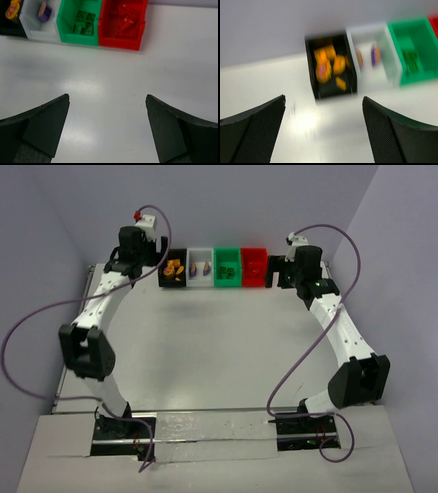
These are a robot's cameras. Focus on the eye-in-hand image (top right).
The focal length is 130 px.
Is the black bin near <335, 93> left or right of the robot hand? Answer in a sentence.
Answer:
Measured against the claw, the black bin near <335, 93> lies right.
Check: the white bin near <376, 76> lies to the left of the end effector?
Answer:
no
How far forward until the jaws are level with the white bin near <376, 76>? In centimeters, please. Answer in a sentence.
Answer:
Moving straight along its axis, the tool tip reaches the level of the white bin near <376, 76> after 20.2 centimeters.
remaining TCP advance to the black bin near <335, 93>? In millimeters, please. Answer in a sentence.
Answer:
The forward offset of the black bin near <335, 93> from the gripper's fingertips along the gripper's axis is 136 millimeters.
